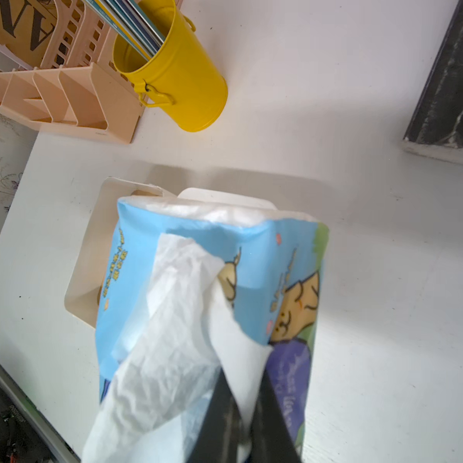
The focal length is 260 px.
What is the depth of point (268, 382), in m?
0.081
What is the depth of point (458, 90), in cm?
23.1
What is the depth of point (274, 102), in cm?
33.1
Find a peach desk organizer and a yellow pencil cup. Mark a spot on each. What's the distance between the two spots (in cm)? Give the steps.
Peach desk organizer: at (75, 97), depth ≈ 41.5 cm
Yellow pencil cup: at (180, 79), depth ≈ 29.8 cm
Offset across the image ≈ 19.9 cm
Depth offset = 41.5 - 29.8 = 11.7 cm
Total distance = √(offset across the image² + depth offset²) = √(19.9² + 11.7²) = 23.1 cm
